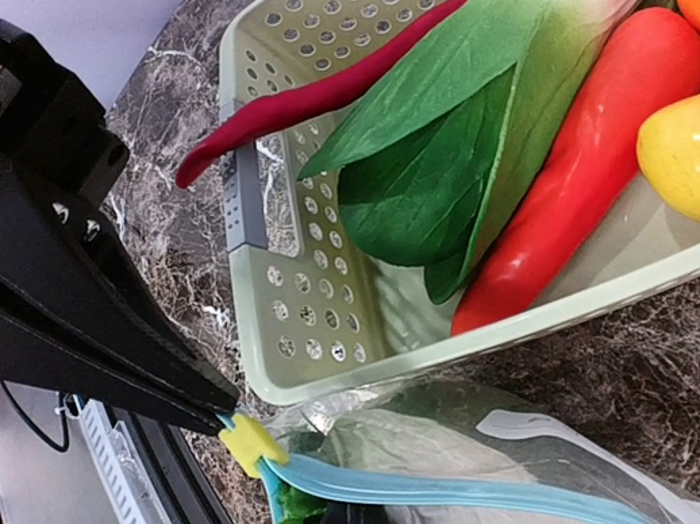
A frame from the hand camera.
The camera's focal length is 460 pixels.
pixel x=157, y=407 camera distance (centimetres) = 9
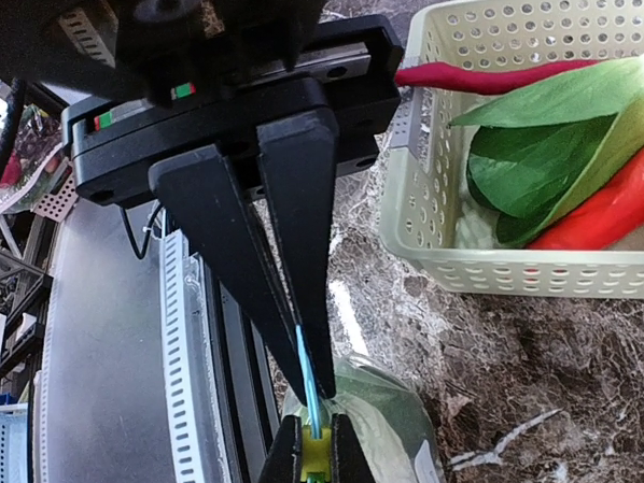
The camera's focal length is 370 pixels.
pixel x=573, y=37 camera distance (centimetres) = 21
